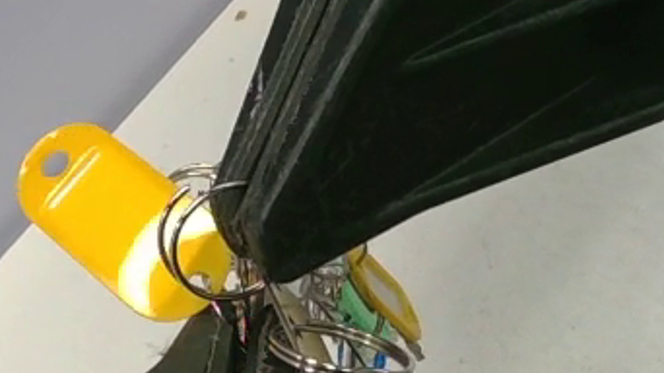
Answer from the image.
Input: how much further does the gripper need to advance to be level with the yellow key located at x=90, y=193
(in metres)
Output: Something like 0.011 m.
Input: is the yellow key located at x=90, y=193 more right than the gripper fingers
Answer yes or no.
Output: No.
